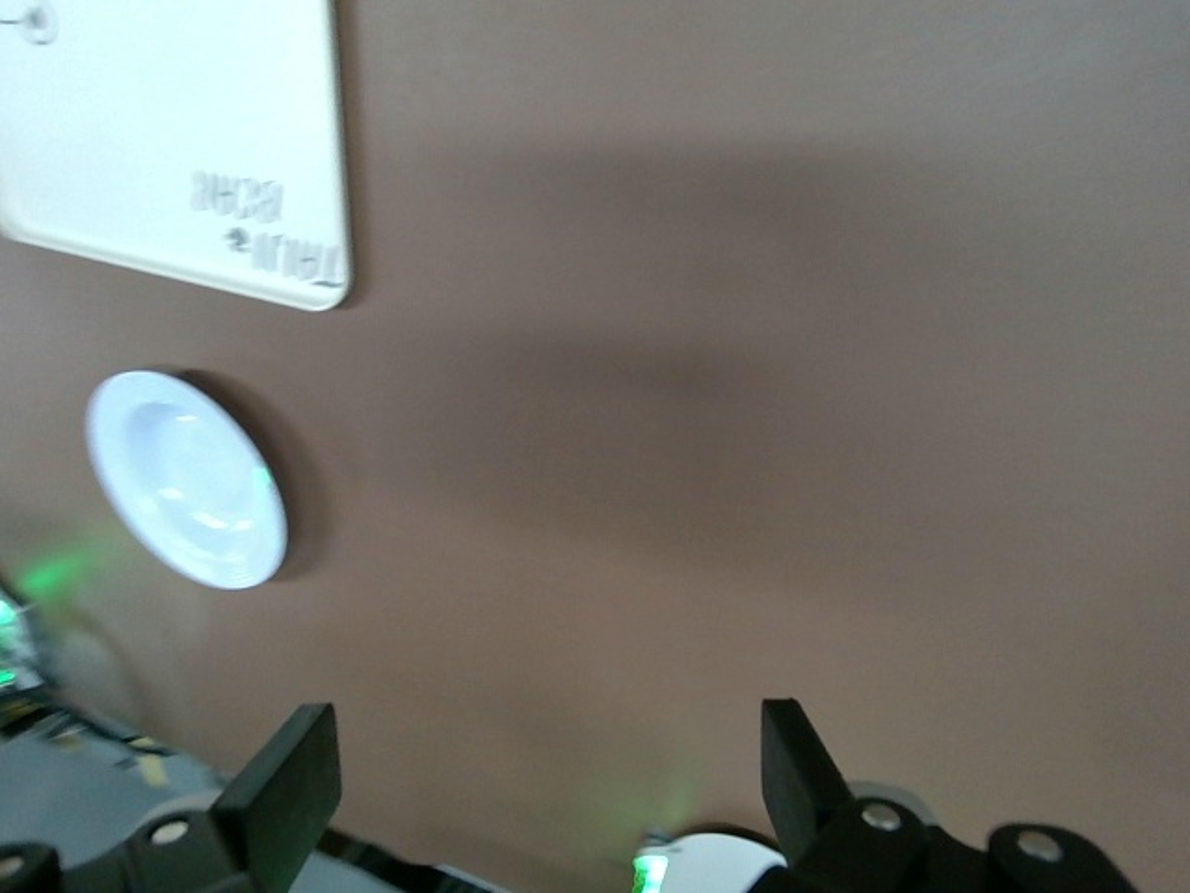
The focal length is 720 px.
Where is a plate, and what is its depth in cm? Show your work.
Pixel: (183, 475)
Endpoints: (106, 379), (266, 580)
Span in the image = sqrt((266 - 106)**2 + (580 - 379)**2) = 257 px
Physical span ~ 22.4 cm
Depth = focal length * physical span / span in the image = 720 * 22.4 / 257 = 62.8 cm
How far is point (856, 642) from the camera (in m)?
0.487
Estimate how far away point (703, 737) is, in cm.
57.9
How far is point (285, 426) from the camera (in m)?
0.613
